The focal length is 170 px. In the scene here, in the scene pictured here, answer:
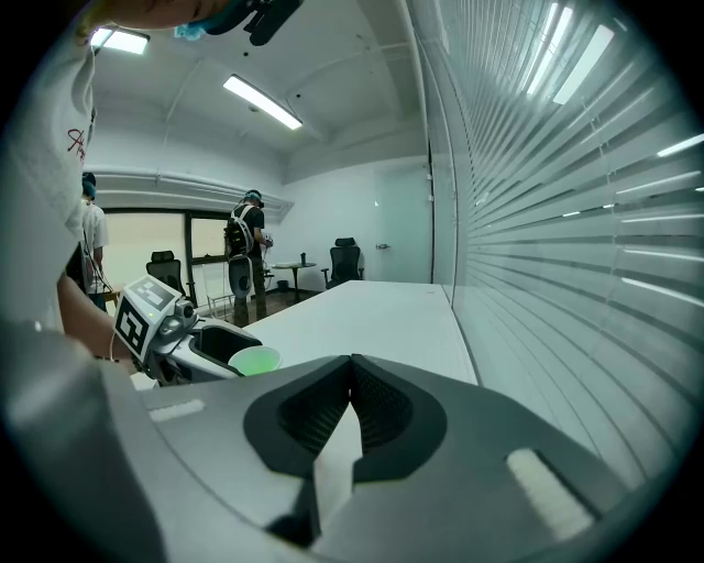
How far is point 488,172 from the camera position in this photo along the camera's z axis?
0.857 ft

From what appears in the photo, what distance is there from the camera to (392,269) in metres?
2.716

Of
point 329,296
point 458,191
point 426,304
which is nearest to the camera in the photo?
point 458,191

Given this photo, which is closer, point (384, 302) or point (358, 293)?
point (384, 302)

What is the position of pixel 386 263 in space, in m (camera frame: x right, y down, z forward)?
(0.560, -0.222, 2.738)

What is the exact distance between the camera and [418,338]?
0.410 m

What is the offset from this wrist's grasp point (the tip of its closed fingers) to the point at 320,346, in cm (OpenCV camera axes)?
(-7.4, 12.3, 28.9)

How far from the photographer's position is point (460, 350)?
1.088ft

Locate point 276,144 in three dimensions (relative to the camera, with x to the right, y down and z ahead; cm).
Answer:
(-167.2, -290.0, 291.6)

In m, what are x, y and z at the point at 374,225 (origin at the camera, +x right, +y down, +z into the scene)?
(0.364, -0.855, 2.736)

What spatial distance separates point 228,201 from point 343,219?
2162mm

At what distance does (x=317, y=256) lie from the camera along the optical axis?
3.332 meters

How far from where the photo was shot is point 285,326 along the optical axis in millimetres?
503

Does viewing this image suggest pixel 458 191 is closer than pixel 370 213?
Yes

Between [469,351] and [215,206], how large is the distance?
3699mm

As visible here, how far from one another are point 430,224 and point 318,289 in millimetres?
2437

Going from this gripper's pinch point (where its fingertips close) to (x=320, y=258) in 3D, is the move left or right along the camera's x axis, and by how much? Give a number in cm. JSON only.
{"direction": "left", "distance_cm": 64.2}

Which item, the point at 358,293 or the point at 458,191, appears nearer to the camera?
the point at 458,191

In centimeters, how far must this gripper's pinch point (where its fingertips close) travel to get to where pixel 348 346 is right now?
31.3

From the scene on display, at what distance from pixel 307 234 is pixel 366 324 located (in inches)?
125.94

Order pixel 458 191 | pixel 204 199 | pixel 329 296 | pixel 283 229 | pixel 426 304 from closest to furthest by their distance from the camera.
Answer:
pixel 458 191, pixel 426 304, pixel 329 296, pixel 204 199, pixel 283 229

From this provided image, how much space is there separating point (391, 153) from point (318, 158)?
1.537 metres

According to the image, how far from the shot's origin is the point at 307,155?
313.6cm

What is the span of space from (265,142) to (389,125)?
2551 millimetres

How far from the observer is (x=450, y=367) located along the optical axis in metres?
0.283

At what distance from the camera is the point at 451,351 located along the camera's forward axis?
33.4 centimetres

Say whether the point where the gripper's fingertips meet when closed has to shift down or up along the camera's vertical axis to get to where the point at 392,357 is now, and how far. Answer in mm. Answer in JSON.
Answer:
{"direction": "down", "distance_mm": 125}
